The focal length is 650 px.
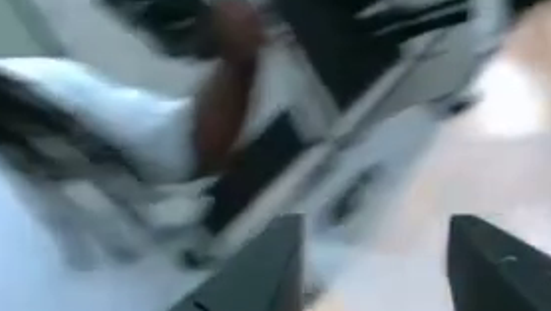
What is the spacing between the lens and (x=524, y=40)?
0.664m

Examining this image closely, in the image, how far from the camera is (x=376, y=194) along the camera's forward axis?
43.4 cm

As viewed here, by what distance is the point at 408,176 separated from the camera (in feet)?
1.470

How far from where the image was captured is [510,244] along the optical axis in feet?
0.297

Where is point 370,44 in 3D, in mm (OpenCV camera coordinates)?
(138, -159, 914)

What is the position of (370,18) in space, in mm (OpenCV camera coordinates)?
(135, -191, 893)

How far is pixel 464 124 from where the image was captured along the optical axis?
565 millimetres

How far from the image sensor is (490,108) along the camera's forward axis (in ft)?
1.861

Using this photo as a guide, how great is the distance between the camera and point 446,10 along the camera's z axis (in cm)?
83.2

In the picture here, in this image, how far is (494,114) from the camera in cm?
55.1

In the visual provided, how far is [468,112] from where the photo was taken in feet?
1.911
